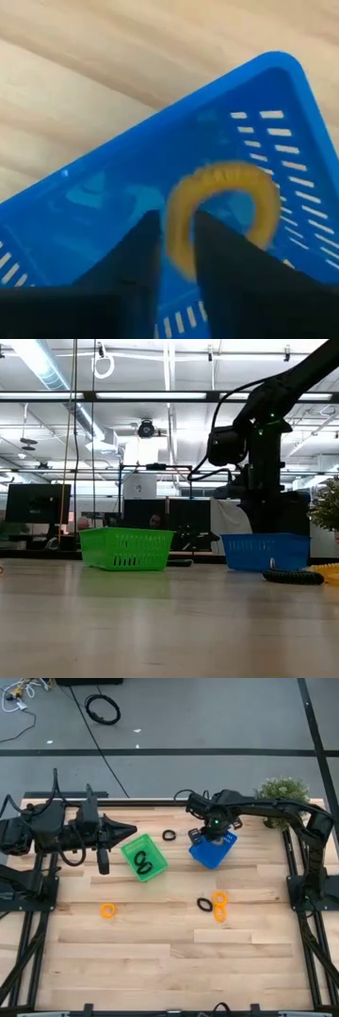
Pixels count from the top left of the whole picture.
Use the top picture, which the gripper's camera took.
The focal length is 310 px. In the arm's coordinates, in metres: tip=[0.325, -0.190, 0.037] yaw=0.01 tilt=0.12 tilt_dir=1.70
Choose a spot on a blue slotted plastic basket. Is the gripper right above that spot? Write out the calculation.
Blue slotted plastic basket: pixel (86, 197)
Spot straight below the gripper: (171, 187)
Error right in the image: about -0.043 m
Error up in the image: about -0.005 m
Image right, in the arm's axes = (cos(yaw), sin(yaw)) = (cos(0.01), sin(0.01)) = (1.000, 0.010)
Image up, in the arm's axes = (-sin(yaw), cos(yaw)) = (-0.010, 1.000)
Move = error right * image right + error up * image up = -0.043 * (1.000, 0.010) + (-0.005) * (-0.010, 1.000) = (-0.043, -0.005) m
New position = tip + move = (0.325, -0.190) + (-0.043, -0.005) = (0.282, -0.195) m
Length of the move = sqrt((-0.043)^2 + (-0.005)^2) = 0.043 m
Lined up (within 0.02 m)? 0.043 >= 0.02, so no
